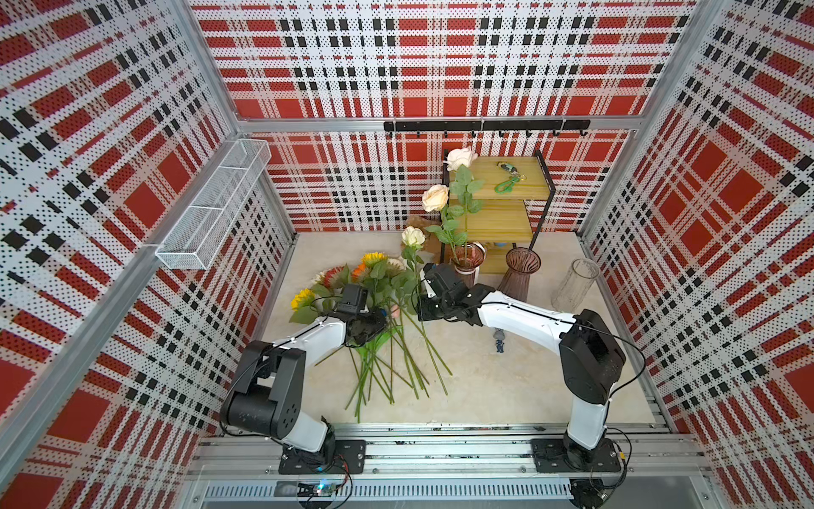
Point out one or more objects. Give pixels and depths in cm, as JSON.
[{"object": "cream gerbera flower", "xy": [319, 277], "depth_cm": 103.1}, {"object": "red gerbera flower", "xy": [333, 278], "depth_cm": 98.8}, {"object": "black hook rail", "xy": [527, 126], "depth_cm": 91.3}, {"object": "clear glass vase", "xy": [581, 275], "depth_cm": 86.7}, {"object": "green lanyard keychain", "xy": [505, 187], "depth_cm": 87.4}, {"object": "small grey figurine keychain", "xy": [499, 335], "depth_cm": 94.8}]
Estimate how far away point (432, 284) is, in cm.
70.7
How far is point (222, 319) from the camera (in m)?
0.874
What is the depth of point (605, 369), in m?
0.494
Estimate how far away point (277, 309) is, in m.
1.026
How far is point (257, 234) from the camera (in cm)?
105.8
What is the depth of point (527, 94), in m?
0.873
